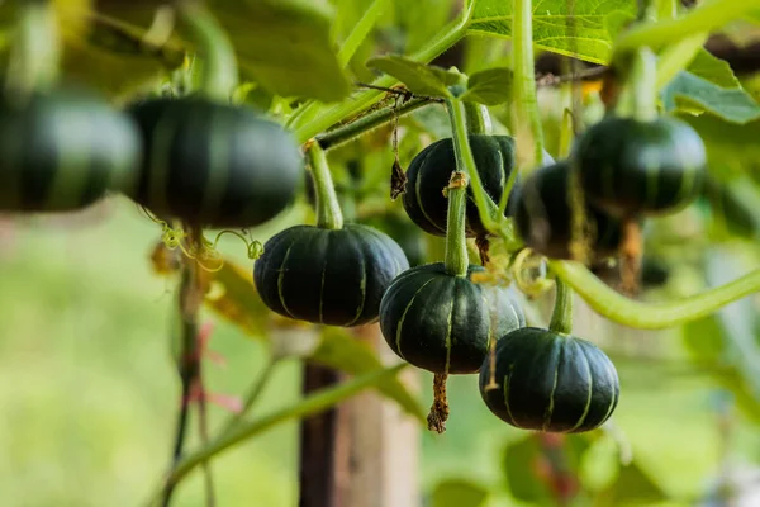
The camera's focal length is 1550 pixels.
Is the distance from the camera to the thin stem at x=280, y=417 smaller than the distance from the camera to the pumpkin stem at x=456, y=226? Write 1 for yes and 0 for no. 0
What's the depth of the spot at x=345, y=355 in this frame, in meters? 1.483m.
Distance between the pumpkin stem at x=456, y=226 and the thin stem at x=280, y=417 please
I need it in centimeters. 42.6cm.
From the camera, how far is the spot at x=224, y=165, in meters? 0.727m.
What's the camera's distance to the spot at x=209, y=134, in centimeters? 72.5cm.
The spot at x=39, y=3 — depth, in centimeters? 69.2cm.
